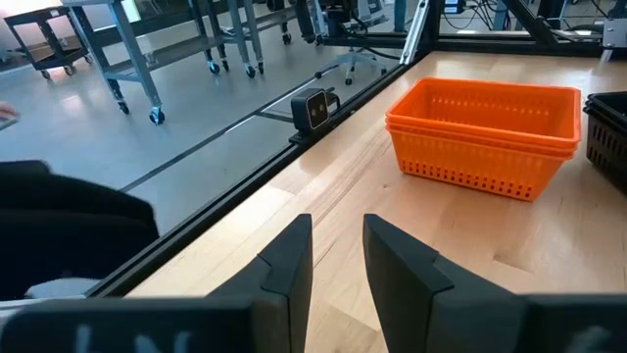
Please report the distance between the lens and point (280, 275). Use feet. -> 0.2 feet from the camera.
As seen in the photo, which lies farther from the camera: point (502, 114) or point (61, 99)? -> My answer is point (61, 99).
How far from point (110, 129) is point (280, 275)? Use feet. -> Roughly 10.1 feet in a straight line.
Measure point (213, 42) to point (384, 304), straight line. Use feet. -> About 12.0 feet, straight-line.
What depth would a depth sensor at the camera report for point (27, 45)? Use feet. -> Close to 12.6 feet.
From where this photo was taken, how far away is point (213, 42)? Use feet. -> The camera is 10.8 feet from point (213, 42).
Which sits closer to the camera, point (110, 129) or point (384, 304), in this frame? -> Closer: point (384, 304)
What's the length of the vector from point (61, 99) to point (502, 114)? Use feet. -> Best guess: 14.5 feet.
